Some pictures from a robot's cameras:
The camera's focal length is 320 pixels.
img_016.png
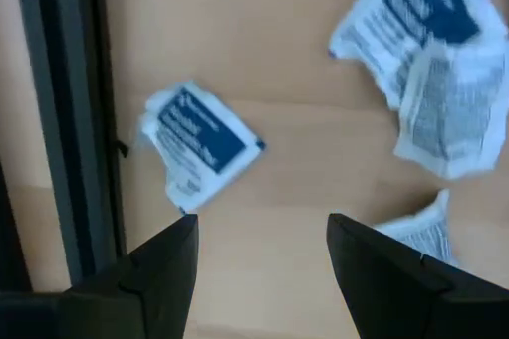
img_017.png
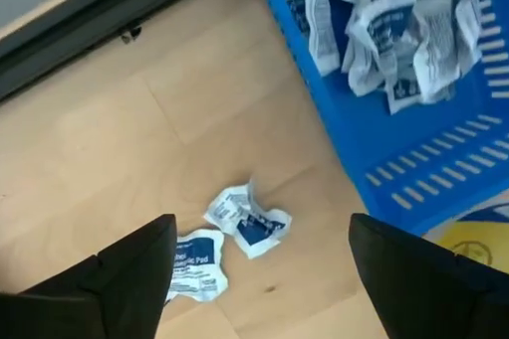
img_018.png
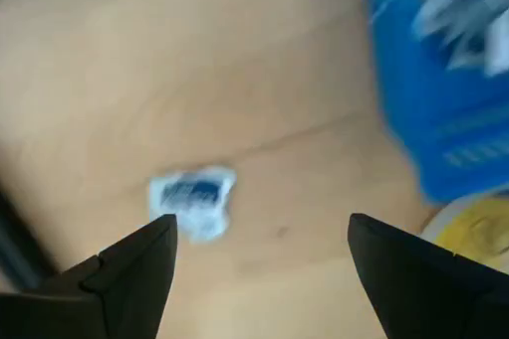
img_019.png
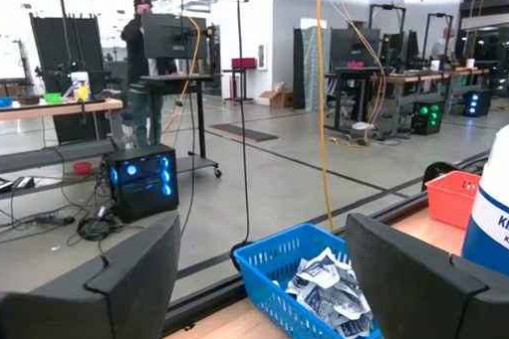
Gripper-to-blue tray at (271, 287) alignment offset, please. Jog 2.4 cm right and 14.1 cm down.
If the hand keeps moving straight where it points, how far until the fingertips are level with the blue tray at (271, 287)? Approximately 13.4 cm.
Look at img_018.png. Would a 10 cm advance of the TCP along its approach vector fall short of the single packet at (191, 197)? no
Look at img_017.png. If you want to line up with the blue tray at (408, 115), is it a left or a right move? The answer is right.
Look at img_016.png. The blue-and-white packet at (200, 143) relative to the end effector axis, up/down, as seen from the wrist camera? Nudge it 2.0 cm up.
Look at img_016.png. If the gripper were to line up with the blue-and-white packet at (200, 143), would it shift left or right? Confirmed: left.
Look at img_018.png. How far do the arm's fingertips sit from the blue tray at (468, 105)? The fingertips are 14.2 cm from the blue tray at (468, 105).
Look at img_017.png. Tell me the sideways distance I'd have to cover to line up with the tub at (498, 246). It comes to 12.2 cm right.
